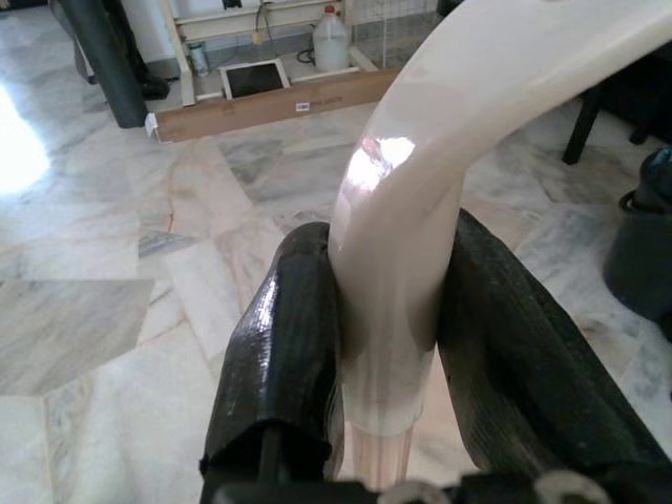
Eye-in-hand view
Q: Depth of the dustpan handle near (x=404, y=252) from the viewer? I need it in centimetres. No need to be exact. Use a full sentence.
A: The photo places the dustpan handle near (x=404, y=252) at a depth of 7 cm.
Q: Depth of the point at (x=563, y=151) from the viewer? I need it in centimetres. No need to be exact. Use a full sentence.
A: The photo places the point at (x=563, y=151) at a depth of 125 cm.
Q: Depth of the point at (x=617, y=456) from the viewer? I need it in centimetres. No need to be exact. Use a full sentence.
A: The photo places the point at (x=617, y=456) at a depth of 8 cm.
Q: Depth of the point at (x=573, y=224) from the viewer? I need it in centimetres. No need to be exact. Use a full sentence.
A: The photo places the point at (x=573, y=224) at a depth of 104 cm.
